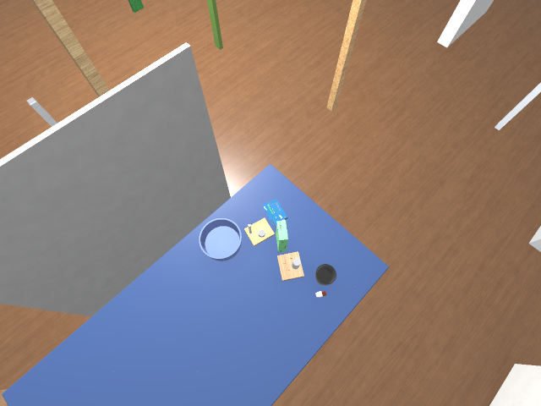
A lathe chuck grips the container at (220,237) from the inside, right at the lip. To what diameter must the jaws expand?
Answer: 4.6 in
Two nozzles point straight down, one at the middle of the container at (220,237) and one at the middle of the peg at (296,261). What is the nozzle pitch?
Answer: 9.2 in
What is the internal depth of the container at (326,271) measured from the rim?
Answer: 1.6 in
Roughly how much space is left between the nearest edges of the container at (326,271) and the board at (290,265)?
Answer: 1.2 in
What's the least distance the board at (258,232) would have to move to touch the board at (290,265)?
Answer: 2.5 in
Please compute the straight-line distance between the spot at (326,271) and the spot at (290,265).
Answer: 4.3 in
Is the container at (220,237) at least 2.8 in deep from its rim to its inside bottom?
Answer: no
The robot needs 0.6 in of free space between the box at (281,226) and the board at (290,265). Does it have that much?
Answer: no
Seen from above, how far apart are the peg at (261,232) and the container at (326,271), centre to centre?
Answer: 8.9 in
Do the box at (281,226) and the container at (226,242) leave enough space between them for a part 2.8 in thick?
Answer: yes
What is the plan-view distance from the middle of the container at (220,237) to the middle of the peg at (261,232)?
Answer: 4.9 in
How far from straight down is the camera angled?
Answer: 24°
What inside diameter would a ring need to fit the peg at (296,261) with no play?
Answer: 0.9 in
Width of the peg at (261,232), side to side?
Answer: 0.8 in
